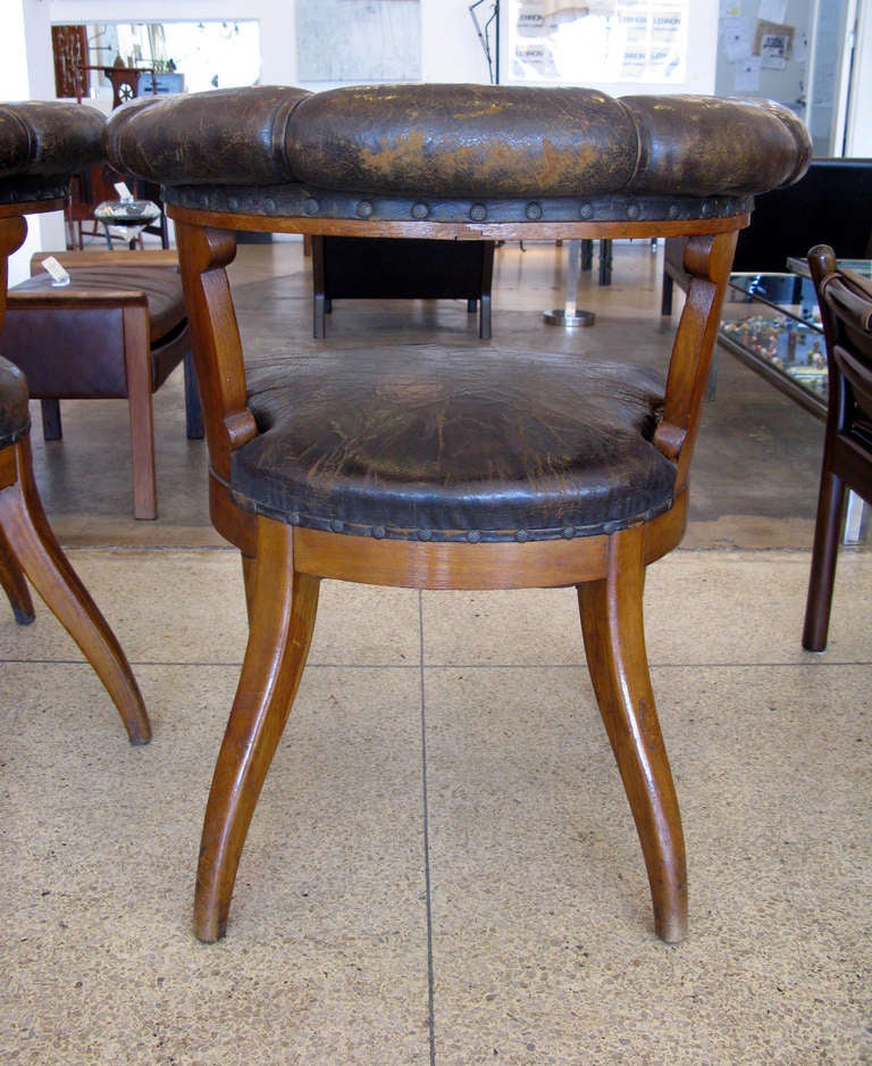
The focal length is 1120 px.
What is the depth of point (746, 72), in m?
9.867
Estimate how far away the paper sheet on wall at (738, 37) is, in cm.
974.2
